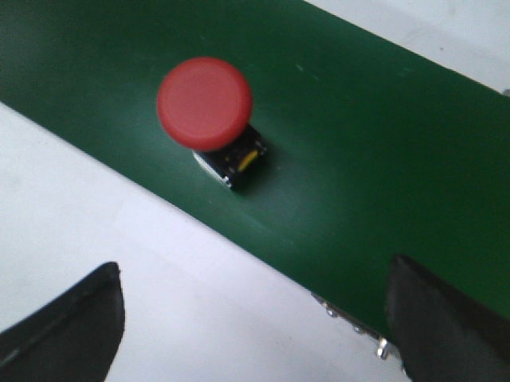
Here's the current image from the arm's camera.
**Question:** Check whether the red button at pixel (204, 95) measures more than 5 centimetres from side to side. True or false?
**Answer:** False

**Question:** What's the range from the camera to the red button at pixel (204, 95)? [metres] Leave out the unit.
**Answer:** 0.159

